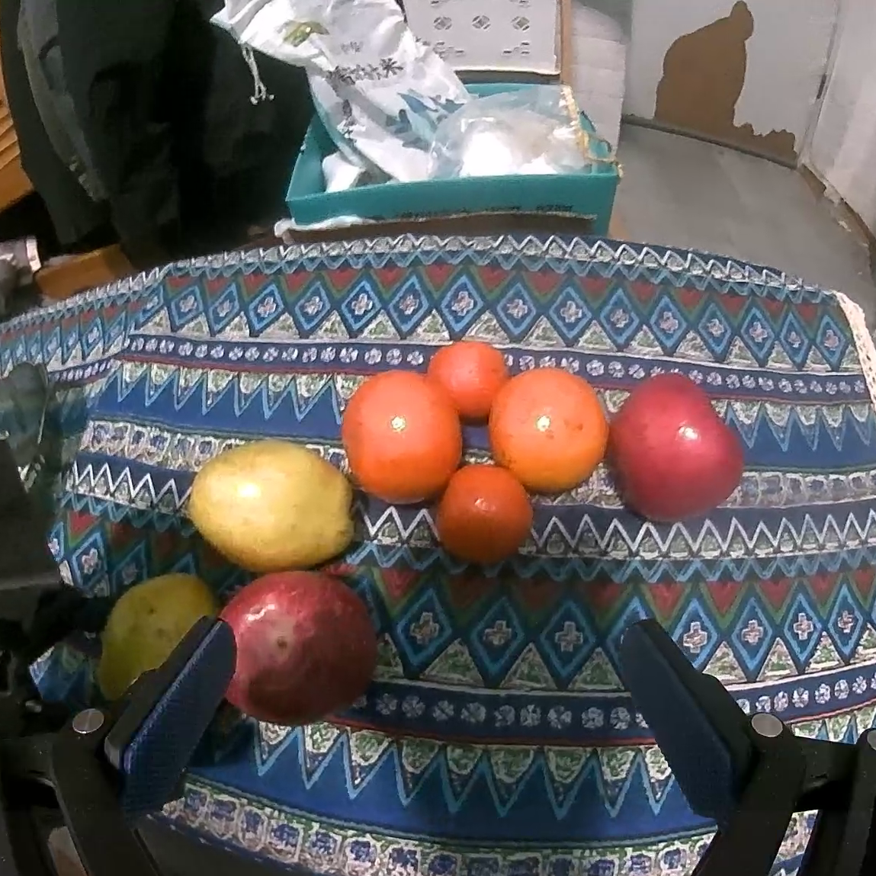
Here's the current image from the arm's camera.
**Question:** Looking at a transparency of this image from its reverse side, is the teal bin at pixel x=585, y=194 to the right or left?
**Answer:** left

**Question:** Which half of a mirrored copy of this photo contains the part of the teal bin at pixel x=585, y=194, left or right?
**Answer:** left

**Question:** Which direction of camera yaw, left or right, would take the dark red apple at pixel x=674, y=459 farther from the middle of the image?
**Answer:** left

